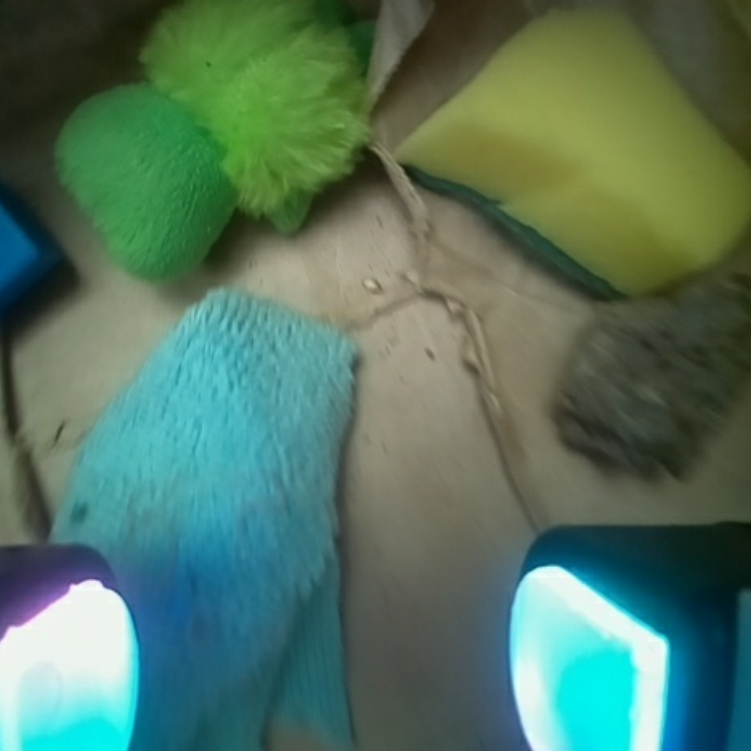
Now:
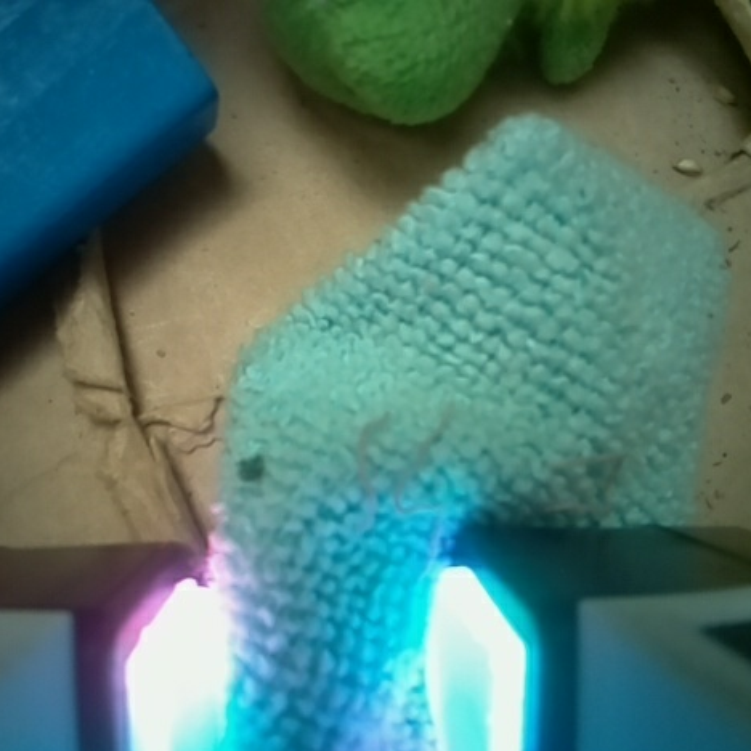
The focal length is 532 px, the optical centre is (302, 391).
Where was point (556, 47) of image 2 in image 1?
[268, 217]
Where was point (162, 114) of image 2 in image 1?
[20, 273]
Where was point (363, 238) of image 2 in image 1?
[157, 329]
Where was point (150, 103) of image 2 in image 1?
[12, 267]
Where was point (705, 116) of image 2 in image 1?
[394, 246]
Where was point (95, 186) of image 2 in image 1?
out of view
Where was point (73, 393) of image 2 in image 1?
out of view
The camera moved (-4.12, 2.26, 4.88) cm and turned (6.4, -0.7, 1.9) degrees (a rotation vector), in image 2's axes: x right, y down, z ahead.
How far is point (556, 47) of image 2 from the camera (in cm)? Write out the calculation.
Same point in image 1: (268, 217)
Lens distortion: too large to triangulate
Depth by eye ≈ 6.8 cm
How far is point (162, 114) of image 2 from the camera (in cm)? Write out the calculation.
Same point in image 1: (20, 273)
Lens distortion: too large to triangulate
Depth by eye ≈ 6.2 cm
